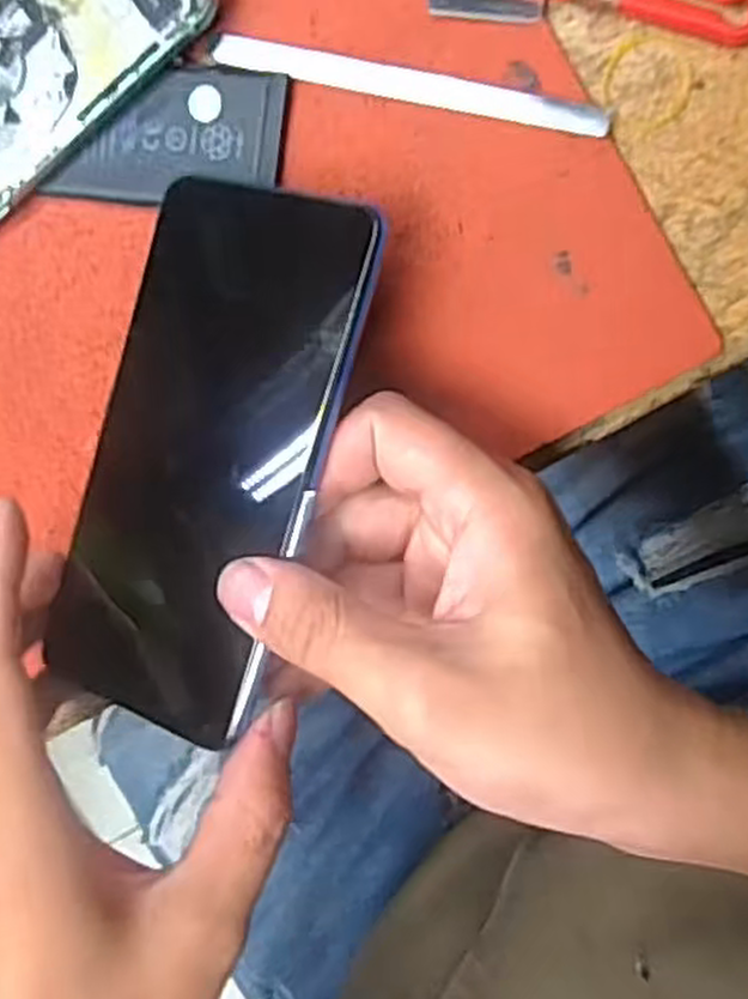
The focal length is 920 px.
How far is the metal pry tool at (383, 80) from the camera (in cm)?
28.8
